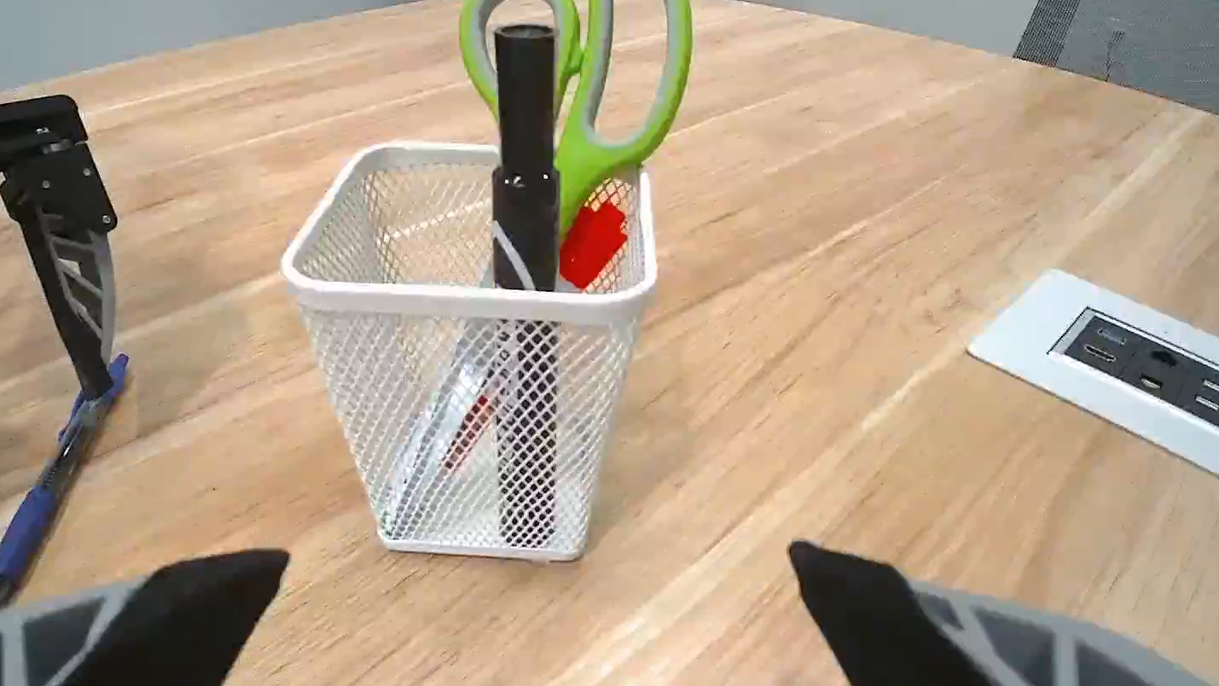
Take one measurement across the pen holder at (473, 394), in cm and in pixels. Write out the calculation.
Real size ≈ 13.6 cm
Edge pixels: (448, 552), (477, 145)
Size in the image = √((477 − 448)² + (552 − 145)²) = 408 px
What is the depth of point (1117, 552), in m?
0.271
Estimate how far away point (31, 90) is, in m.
0.728
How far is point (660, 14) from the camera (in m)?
0.934
